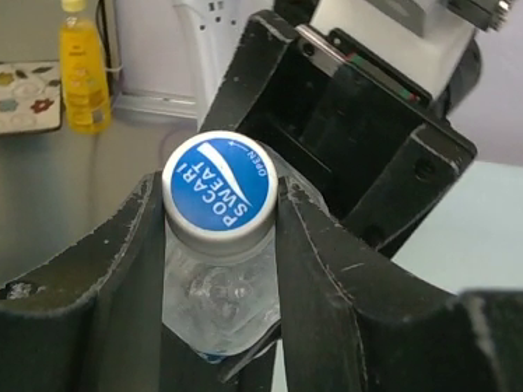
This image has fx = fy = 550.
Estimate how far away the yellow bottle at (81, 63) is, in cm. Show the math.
True size ≈ 6.1 cm
Endpoints: (61, 67), (102, 60)
Apparent size = sqrt((102 - 61)^2 + (67 - 60)^2) = 42 px
Depth = focal length * true size / apparent size = 550 * 6.1 / 42 = 79.9 cm
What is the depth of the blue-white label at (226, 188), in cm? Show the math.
True size ≈ 2.4 cm
Endpoints: (176, 163), (262, 206)
Apparent size = sqrt((262 - 176)^2 + (206 - 163)^2) = 96 px
Depth = focal length * true size / apparent size = 550 * 2.4 / 96 = 13.8 cm
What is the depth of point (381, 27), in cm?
21.3
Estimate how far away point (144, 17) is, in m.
0.877
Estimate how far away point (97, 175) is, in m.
0.796
